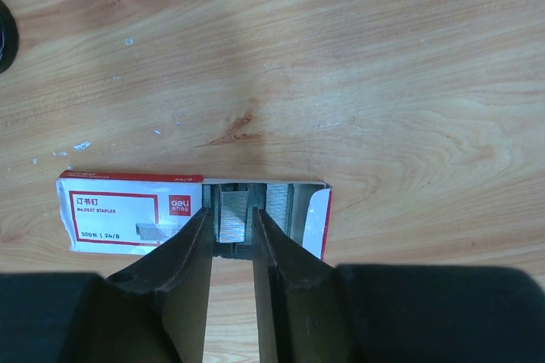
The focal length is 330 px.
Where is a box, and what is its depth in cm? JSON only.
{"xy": [126, 211], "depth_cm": 15.1}
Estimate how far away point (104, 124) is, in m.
0.152
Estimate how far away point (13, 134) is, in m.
0.156
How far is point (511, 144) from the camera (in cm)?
14.1
